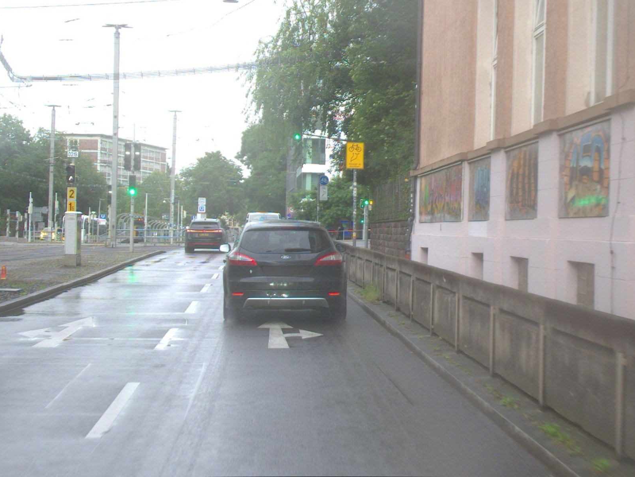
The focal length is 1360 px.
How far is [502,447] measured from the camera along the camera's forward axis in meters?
9.06

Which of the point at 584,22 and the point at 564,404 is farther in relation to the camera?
the point at 584,22

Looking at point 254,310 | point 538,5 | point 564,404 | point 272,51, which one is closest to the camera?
point 564,404

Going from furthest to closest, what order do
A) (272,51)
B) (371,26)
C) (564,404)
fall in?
(272,51) > (371,26) > (564,404)

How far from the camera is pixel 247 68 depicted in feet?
183

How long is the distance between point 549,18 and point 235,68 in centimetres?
2549

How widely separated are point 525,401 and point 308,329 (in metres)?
8.04

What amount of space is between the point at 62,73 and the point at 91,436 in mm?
38764

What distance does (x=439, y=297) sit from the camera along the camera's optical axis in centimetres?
1656

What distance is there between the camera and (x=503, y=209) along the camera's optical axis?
24.1 meters

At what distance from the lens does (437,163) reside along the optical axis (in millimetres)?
34502

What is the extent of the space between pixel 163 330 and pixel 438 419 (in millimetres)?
8182

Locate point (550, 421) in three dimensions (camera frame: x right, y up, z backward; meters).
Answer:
(1.61, -1.26, -9.44)

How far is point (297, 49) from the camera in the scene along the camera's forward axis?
54.6 metres

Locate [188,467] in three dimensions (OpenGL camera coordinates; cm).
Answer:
(-79, -139, -829)

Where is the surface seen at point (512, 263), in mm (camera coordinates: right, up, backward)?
(3332, -425, -23296)

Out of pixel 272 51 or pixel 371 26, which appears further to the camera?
pixel 272 51

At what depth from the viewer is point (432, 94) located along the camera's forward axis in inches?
1413

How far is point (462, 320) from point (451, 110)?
18.0 m

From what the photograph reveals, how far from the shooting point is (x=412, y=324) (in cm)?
1777

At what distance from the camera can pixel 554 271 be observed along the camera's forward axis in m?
19.3

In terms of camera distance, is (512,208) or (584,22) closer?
(584,22)

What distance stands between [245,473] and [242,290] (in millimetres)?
10682
